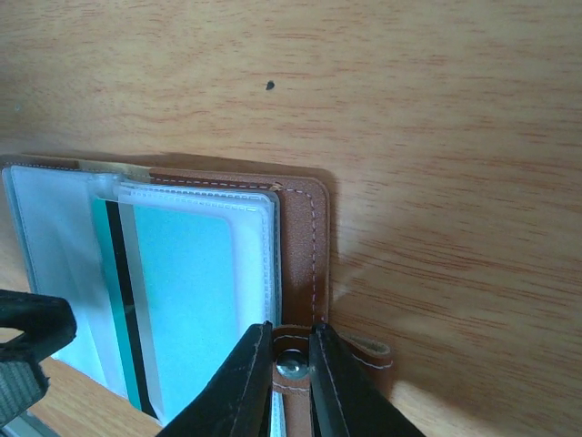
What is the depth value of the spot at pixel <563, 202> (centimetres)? 6.5 cm
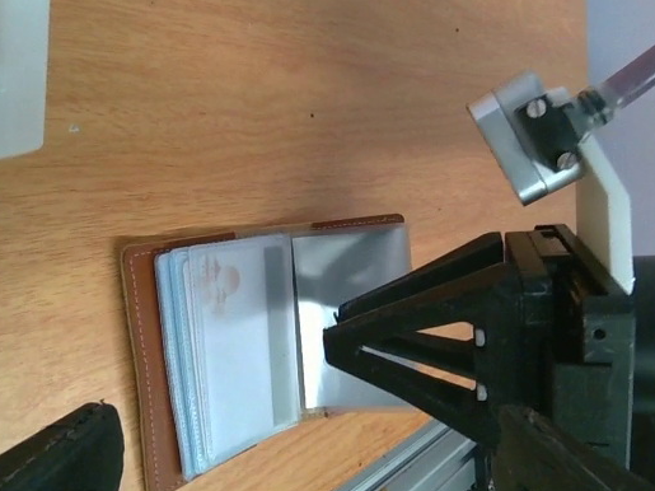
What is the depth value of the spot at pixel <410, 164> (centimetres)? 33.8 cm
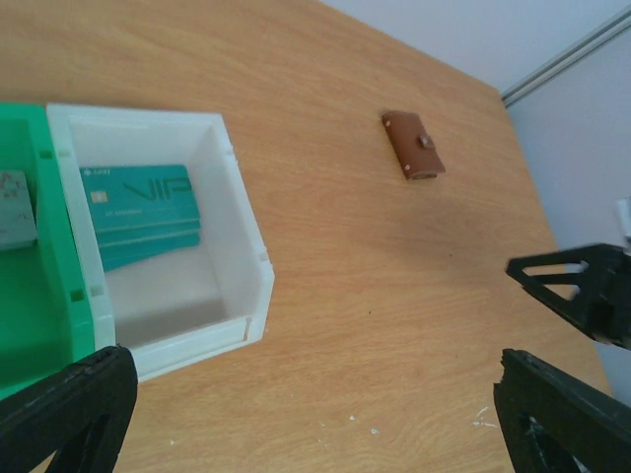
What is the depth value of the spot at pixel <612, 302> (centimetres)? 29.3 cm
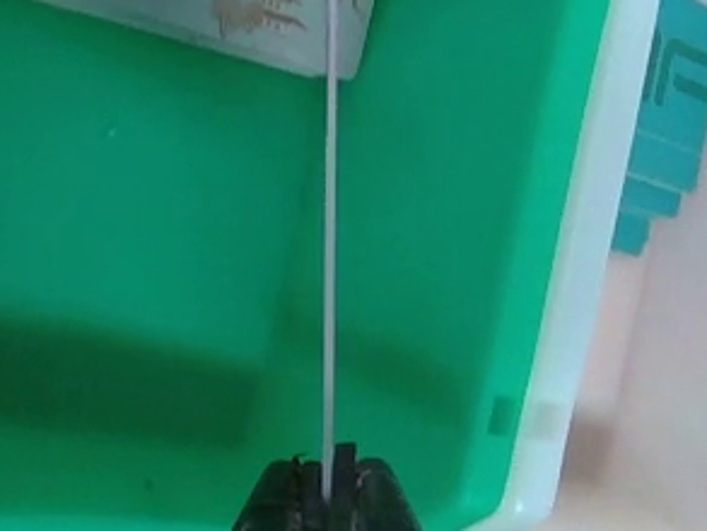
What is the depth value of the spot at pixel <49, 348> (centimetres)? 20.1 cm
